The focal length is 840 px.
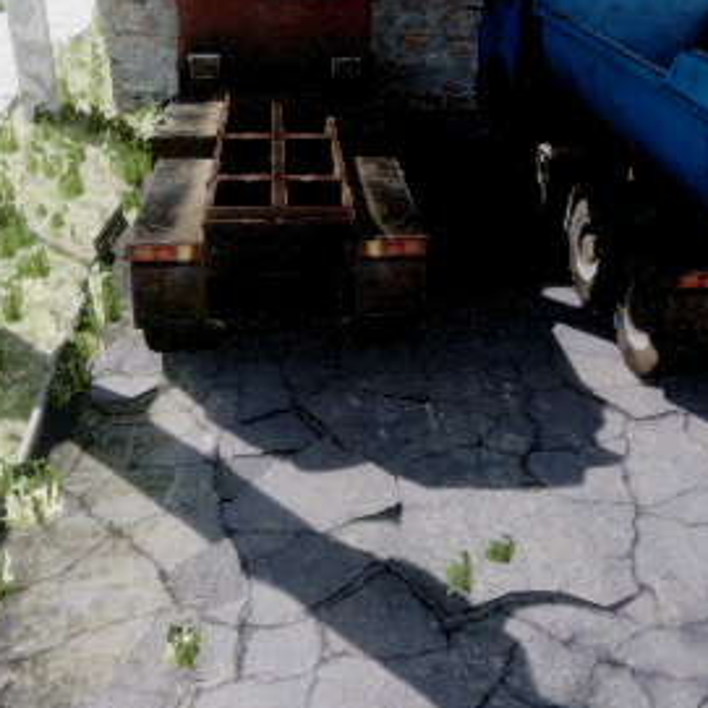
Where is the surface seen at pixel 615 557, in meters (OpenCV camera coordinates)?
(2.00, 1.52, 6.37)

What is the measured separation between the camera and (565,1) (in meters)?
11.0

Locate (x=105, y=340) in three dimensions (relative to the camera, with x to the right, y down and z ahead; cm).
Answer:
(-259, -18, 904)

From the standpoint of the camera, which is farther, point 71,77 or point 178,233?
point 71,77

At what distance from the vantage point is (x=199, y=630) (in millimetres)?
5572

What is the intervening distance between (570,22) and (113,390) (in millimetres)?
6751

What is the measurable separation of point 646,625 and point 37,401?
548 centimetres

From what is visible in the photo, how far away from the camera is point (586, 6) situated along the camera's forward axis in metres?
11.1

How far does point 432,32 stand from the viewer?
16.2 m

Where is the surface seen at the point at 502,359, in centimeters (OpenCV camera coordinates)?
(160, 3, 878)

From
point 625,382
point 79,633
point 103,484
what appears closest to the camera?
point 79,633

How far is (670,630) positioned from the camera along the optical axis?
5821 millimetres

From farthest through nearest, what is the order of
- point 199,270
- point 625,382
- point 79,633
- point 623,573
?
1. point 625,382
2. point 199,270
3. point 623,573
4. point 79,633

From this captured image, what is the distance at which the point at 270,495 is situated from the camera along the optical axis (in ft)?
23.0

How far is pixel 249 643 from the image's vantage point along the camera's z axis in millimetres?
5766

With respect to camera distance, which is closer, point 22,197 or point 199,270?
point 199,270

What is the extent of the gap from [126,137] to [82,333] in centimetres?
624

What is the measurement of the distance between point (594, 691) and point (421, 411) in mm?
3103

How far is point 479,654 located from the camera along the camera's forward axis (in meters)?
5.68

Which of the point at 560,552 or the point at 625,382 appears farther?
the point at 625,382

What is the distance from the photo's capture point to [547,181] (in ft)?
33.6

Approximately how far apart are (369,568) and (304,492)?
37.6 inches

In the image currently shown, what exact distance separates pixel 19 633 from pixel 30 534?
3.11ft
